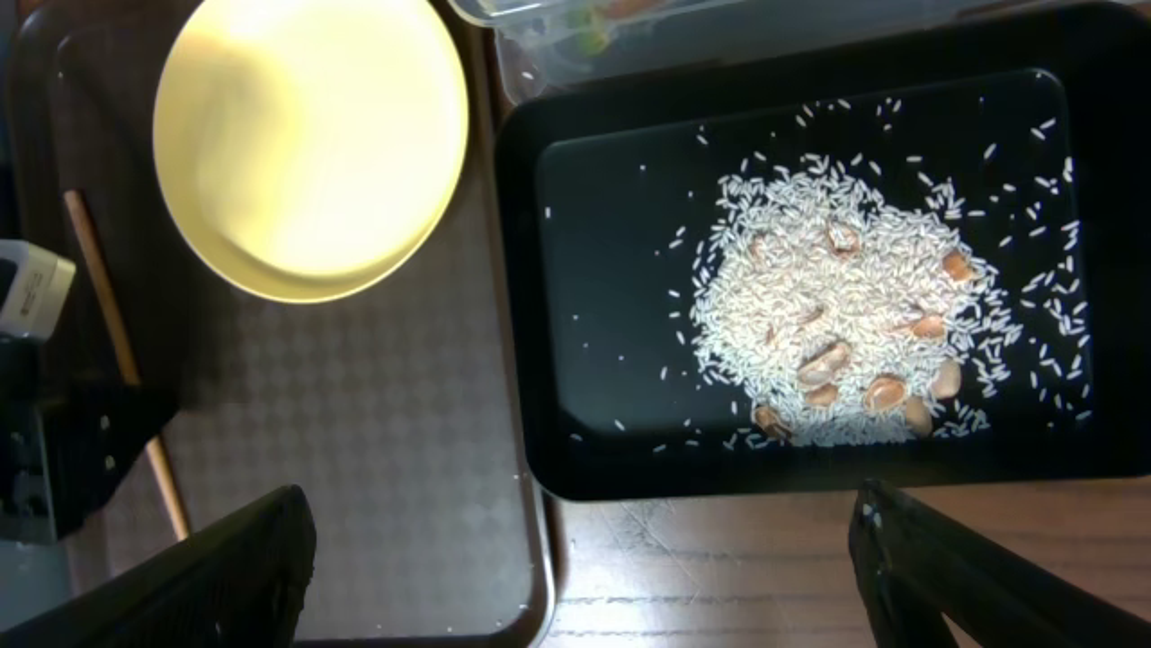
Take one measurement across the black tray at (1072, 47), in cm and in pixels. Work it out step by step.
Actual size ≈ 19.0 cm
Edge pixels: (821, 53), (842, 487)
Size in the image = sqrt((842 - 821)^2 + (487 - 53)^2) = 435 px
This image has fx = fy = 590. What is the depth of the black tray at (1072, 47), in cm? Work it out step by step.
Distance from the camera = focal length * actual size / size in the image = 590 * 19.0 / 435 = 25.8 cm
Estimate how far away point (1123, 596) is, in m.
0.264
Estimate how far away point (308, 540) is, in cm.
9.9
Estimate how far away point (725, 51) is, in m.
0.255
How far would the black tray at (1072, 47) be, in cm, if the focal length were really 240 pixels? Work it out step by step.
Distance from the camera = focal length * actual size / size in the image = 240 * 19.0 / 435 = 10.5 cm
